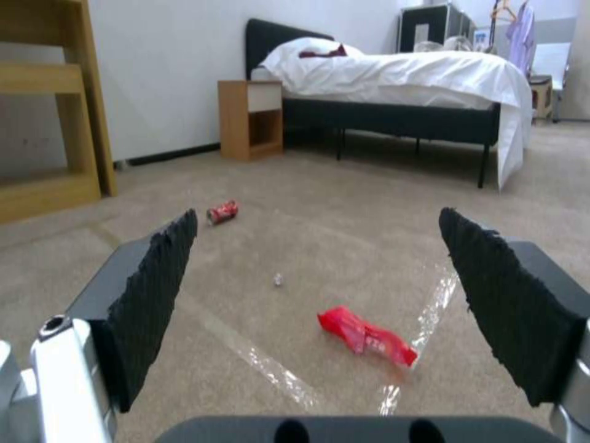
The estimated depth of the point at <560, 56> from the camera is 4.66 m.
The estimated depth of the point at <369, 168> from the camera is 2.06 m.
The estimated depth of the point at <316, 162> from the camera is 2.23 m.
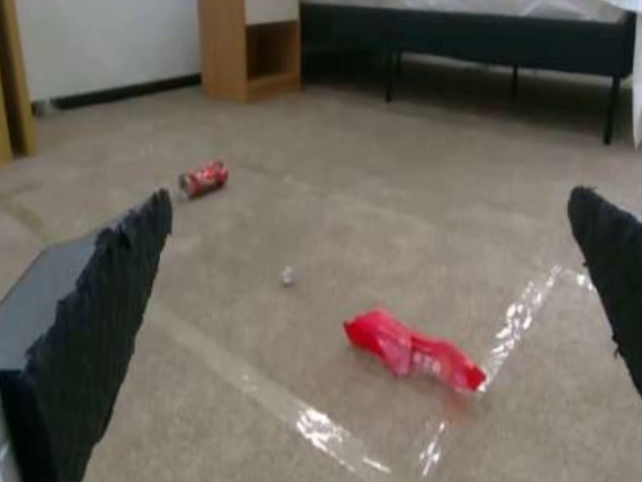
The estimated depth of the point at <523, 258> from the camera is 1.05 m.
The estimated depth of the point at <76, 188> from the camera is 1.39 m.
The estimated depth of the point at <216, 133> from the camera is 1.88 m.
